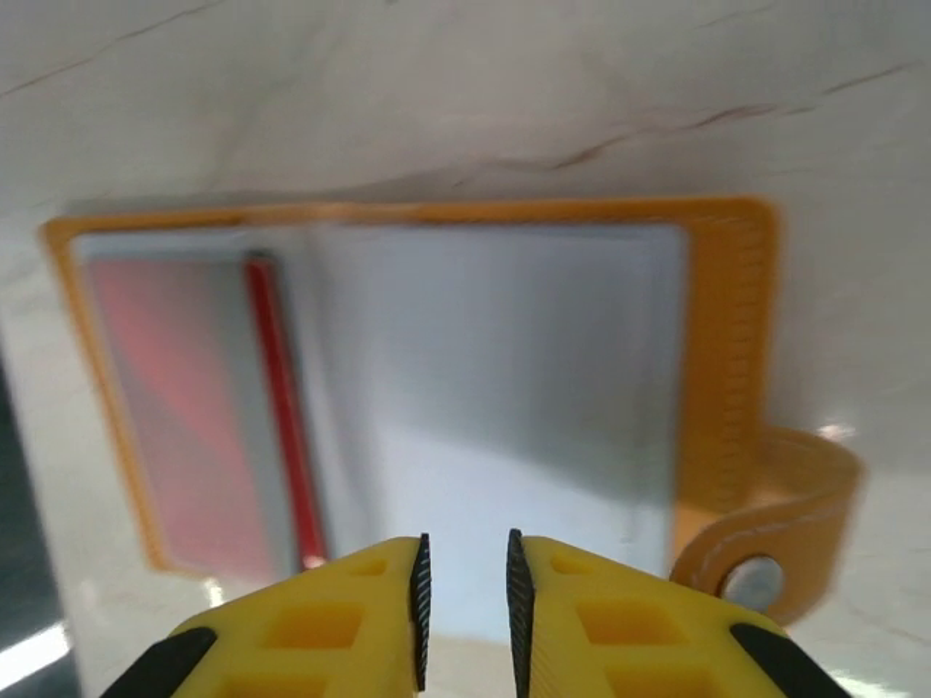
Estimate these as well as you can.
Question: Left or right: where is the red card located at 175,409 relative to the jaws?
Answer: Left

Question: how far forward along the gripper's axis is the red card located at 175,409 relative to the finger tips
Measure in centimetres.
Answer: 5.0 cm

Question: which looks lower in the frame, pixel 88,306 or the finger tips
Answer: The finger tips

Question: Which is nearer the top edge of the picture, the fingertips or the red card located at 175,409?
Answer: The red card located at 175,409

